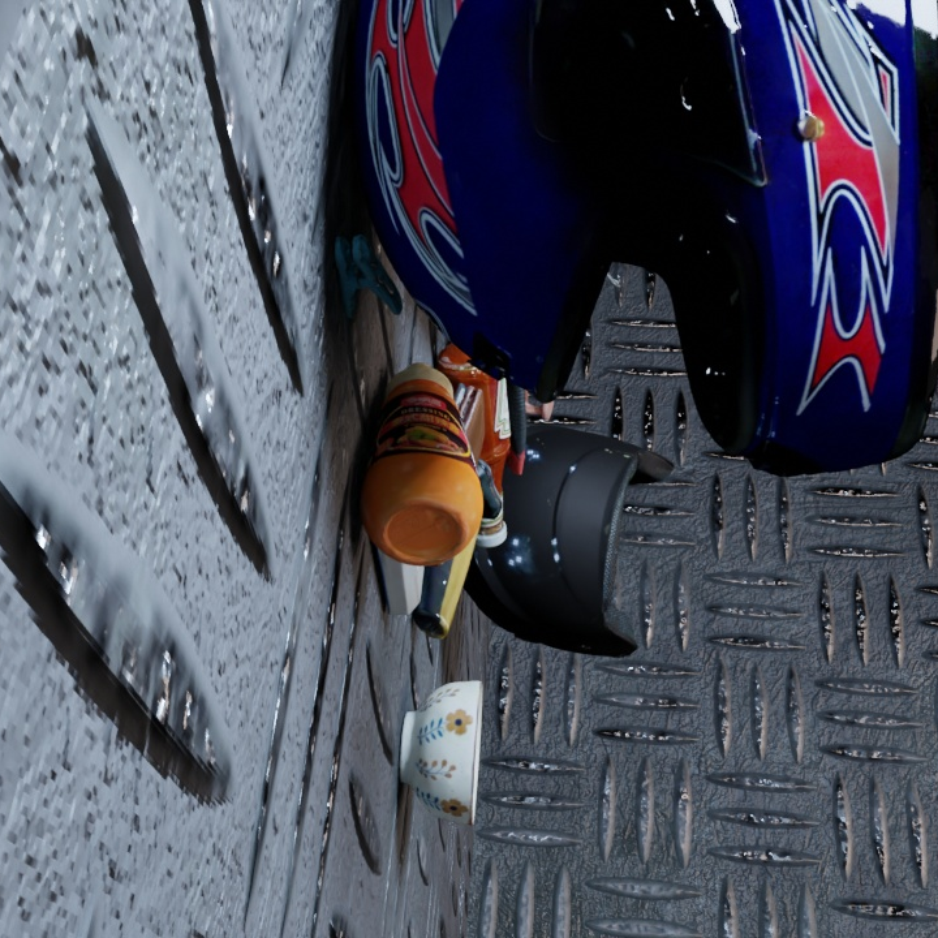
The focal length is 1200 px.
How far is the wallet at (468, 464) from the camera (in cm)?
92.4
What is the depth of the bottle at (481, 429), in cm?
108.2
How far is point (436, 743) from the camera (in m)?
0.930
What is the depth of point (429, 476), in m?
0.649
